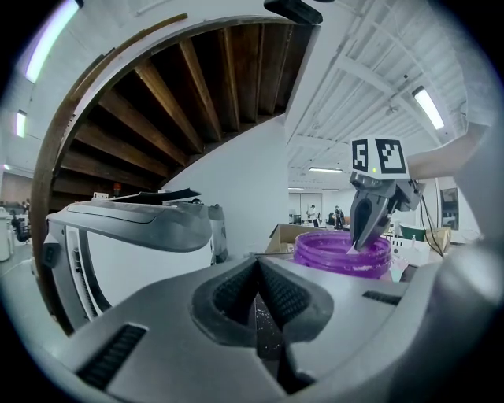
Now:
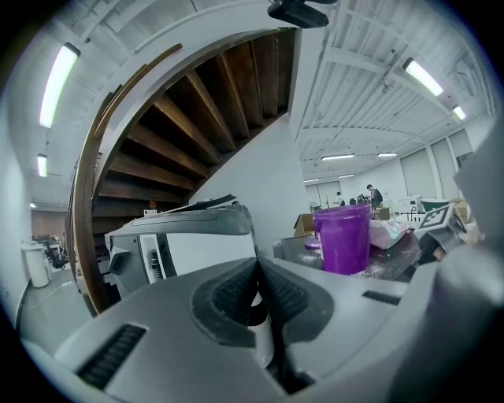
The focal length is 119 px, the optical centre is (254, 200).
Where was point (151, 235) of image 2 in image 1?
[75, 229]
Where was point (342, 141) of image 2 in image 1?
[334, 155]
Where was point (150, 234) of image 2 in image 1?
[74, 228]
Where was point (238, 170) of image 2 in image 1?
[219, 164]
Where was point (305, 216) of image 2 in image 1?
[284, 227]
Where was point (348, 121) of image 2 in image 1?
[343, 136]
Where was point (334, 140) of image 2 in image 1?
[325, 152]
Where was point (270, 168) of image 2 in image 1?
[255, 167]
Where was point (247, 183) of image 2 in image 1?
[227, 179]
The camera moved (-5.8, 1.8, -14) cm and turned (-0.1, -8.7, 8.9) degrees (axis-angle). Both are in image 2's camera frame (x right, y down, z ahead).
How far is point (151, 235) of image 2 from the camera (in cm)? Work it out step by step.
Same point in image 1: (75, 229)
Lens distortion: too large to triangulate
Depth by eye: about 30.1 cm
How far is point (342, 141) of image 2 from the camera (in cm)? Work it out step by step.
Same point in image 1: (334, 155)
Lens distortion: too large to triangulate
Depth by eye: about 258.3 cm
